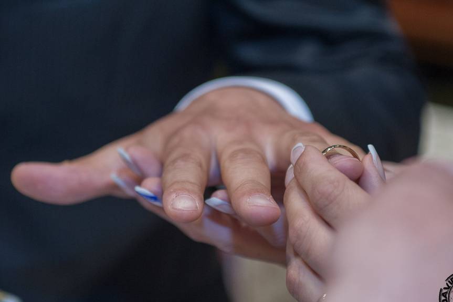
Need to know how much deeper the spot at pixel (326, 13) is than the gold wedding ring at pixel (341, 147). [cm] 17.2 cm
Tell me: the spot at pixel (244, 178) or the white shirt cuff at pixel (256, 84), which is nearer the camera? The spot at pixel (244, 178)
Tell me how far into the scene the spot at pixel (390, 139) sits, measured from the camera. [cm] 52.5 cm
